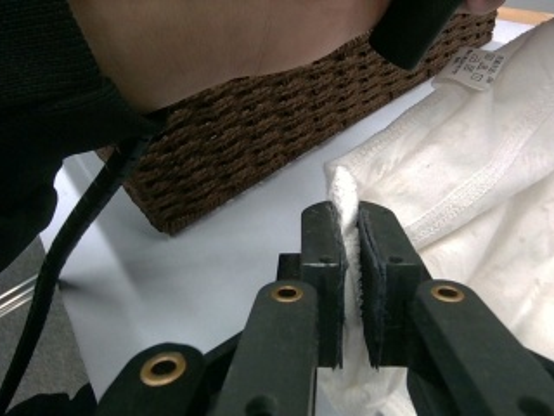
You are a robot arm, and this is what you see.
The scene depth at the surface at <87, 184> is 31.8 cm.
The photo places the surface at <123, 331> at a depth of 20.8 cm.
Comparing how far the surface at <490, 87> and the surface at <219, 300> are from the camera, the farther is the surface at <219, 300>.
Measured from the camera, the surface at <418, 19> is 13.5 cm away.
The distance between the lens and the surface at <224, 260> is 22.9 cm.
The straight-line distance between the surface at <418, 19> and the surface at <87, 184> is 28.0 cm.
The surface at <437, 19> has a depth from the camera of 13.5 cm.
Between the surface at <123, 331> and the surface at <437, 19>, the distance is 21.0 cm.
